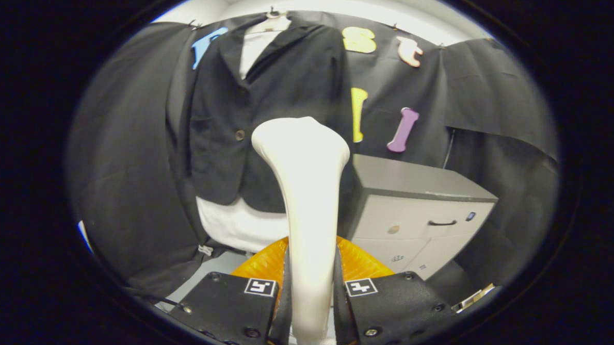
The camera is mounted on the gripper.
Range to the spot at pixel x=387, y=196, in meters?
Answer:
0.337 meters
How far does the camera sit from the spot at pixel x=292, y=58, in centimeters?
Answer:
30.6 centimeters
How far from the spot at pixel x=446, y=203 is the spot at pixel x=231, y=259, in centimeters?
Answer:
147.7 centimeters
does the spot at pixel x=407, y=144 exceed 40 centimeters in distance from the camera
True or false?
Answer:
true
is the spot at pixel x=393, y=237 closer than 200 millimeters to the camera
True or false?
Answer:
false
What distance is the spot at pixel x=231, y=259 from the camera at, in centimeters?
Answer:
109.7 centimeters
